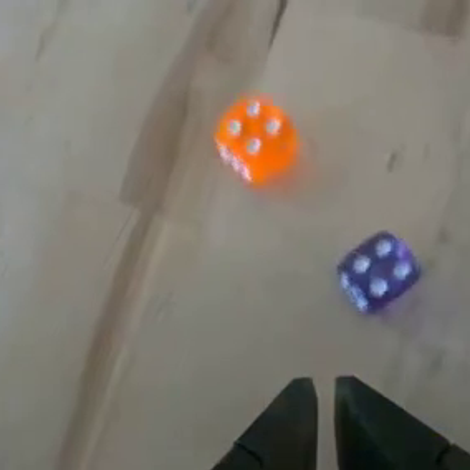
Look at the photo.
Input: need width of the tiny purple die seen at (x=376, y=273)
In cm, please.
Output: 1.6 cm.
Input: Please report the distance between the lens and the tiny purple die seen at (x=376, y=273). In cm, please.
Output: 11.3 cm.
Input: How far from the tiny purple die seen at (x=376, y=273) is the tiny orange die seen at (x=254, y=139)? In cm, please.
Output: 3.9 cm.
